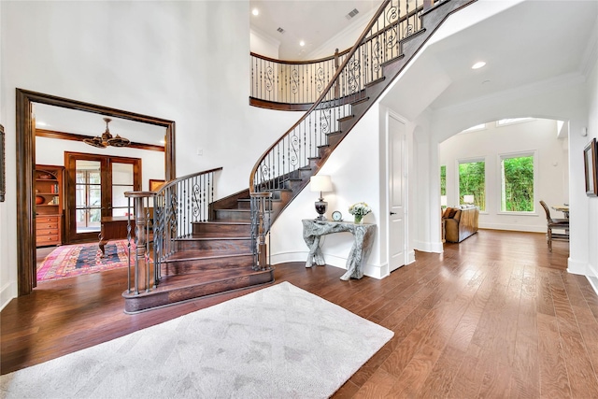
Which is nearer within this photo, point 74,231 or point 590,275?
point 590,275

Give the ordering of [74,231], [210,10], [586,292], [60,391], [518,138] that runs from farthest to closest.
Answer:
1. [518,138]
2. [74,231]
3. [210,10]
4. [586,292]
5. [60,391]

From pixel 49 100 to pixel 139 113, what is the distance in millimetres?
921

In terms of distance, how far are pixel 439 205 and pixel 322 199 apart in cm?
258

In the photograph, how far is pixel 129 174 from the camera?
5672 millimetres

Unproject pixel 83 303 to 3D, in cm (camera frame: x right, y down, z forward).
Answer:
(-226, 109, 241)

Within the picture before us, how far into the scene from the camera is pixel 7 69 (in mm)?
2545

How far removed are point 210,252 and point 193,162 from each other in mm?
1722

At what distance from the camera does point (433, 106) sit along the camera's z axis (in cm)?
455

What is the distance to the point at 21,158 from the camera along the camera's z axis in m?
2.59

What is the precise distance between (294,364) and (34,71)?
4.20m

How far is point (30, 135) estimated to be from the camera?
268cm

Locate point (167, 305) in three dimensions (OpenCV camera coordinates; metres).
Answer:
(-1.34, 1.08, 2.35)

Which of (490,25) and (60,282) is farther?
(60,282)

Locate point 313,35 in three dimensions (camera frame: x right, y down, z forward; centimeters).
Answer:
(41, -471, 657)

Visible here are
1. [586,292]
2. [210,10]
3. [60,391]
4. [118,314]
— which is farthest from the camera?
[210,10]

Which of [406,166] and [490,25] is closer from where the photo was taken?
[490,25]

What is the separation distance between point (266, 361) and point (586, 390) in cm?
186

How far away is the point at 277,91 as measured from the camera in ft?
21.5

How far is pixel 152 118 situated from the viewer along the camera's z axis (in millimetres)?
3576

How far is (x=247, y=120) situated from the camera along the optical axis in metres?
4.65

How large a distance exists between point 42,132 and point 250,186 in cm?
448

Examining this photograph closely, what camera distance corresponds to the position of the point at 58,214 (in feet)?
16.6
